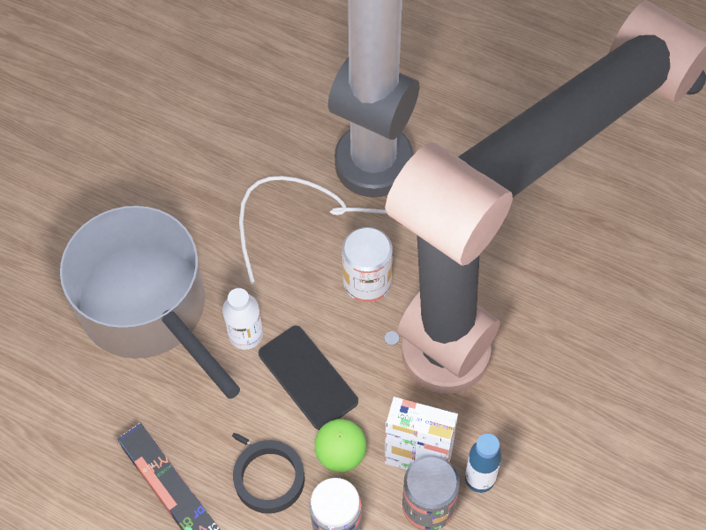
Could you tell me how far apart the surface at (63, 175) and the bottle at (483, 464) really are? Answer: 0.84 m.
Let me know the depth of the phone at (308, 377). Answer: 1.87 m.
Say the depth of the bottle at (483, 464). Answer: 1.70 m.
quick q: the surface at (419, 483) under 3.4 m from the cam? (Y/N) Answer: Y.
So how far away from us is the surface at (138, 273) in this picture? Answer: 1.96 m.
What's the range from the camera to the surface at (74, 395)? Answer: 1.87 m.
